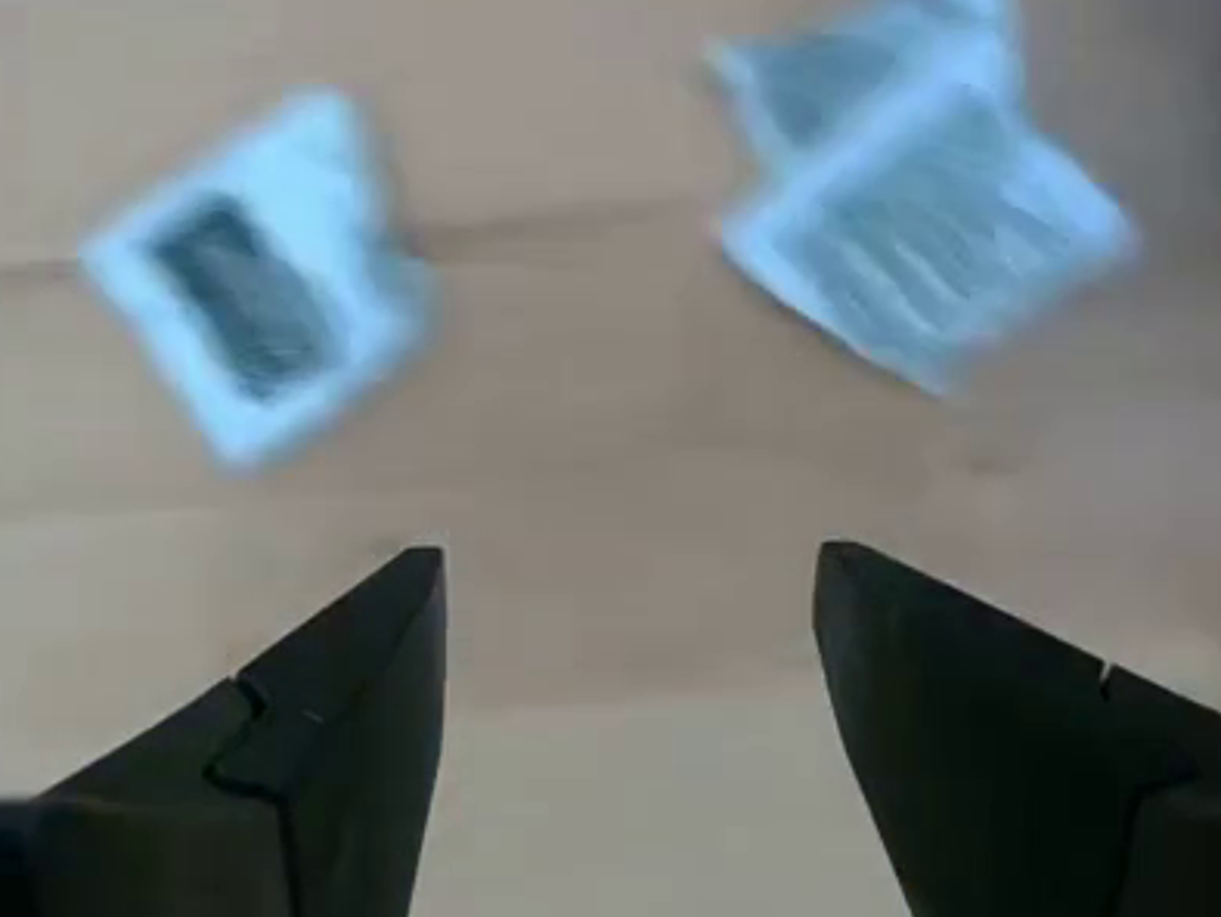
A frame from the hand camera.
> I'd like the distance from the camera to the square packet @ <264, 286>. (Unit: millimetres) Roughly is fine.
Around 180 mm.
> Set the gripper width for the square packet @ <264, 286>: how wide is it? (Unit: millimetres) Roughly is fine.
51 mm
